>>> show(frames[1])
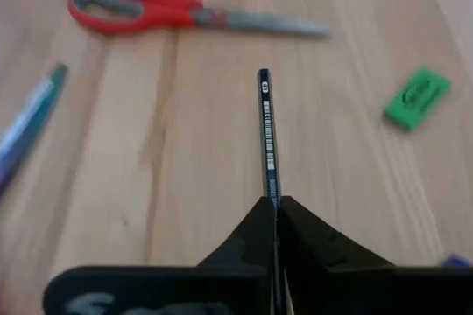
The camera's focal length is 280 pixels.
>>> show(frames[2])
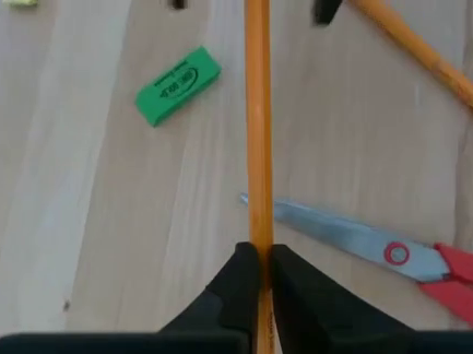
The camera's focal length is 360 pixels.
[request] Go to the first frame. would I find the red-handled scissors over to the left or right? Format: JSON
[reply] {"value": "left"}
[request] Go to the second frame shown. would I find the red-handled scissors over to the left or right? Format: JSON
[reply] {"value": "right"}
